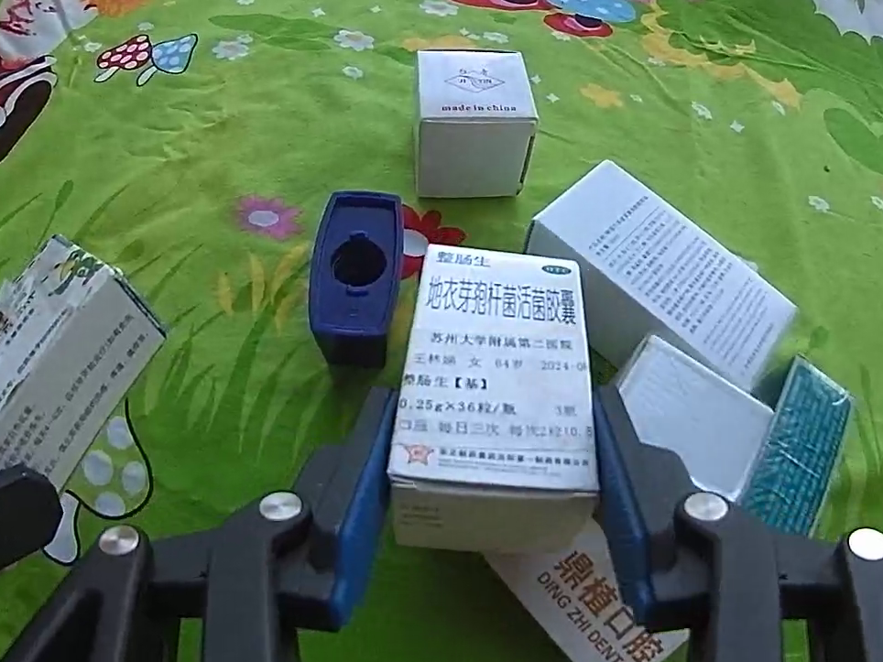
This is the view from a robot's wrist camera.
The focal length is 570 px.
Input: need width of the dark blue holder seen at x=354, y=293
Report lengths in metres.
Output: Around 0.027 m.
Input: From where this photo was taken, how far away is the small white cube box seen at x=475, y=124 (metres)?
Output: Around 0.183 m.
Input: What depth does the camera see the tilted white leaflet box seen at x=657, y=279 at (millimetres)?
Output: Around 161 mm.
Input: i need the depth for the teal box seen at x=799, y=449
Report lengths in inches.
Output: Around 5.7 in.
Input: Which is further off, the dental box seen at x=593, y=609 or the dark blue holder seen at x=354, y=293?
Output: The dark blue holder.
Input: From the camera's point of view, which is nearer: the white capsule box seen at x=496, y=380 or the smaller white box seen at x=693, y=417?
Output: The white capsule box.
